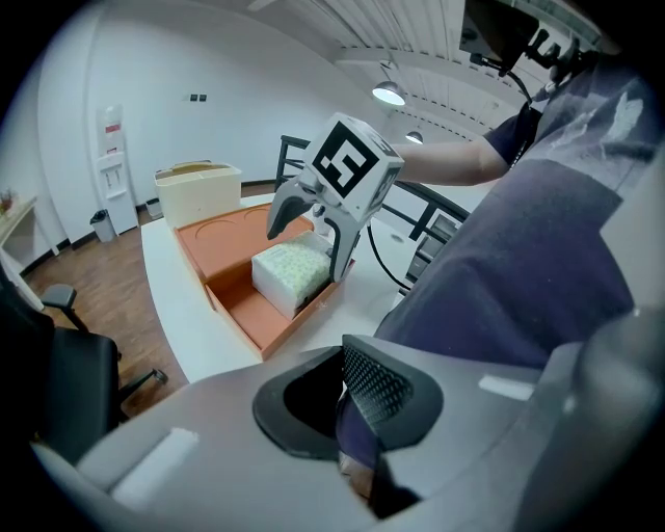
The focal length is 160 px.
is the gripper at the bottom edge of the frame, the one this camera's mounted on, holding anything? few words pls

Nothing, it looks empty.

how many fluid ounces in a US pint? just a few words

16 fluid ounces

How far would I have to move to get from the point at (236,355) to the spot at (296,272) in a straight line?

0.143 meters.

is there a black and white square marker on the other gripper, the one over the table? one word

Yes

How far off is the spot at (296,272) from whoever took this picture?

0.203 meters.

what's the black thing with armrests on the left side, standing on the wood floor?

It's a black office chair.

